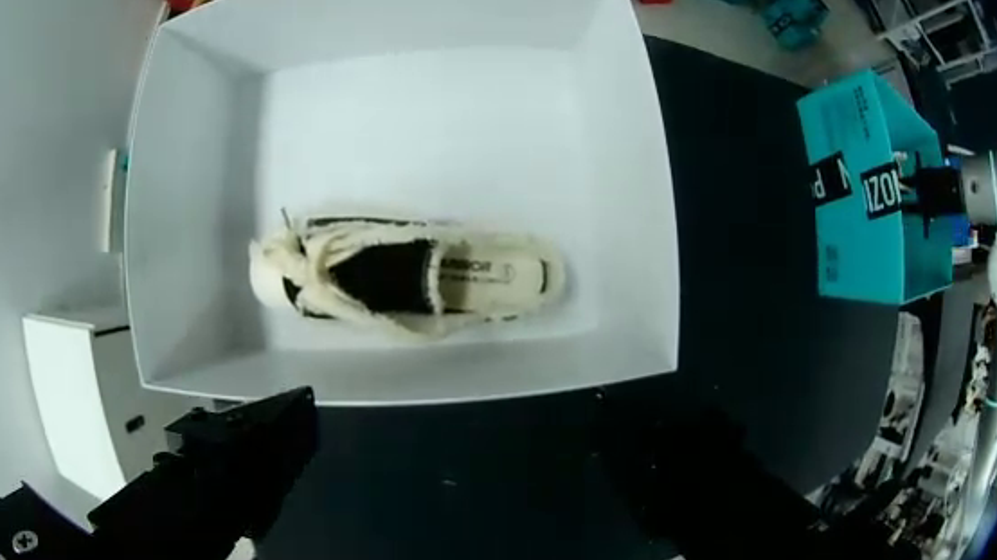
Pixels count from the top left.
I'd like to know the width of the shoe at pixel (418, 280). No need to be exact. 8 centimeters
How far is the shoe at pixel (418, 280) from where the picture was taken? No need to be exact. 28 centimeters
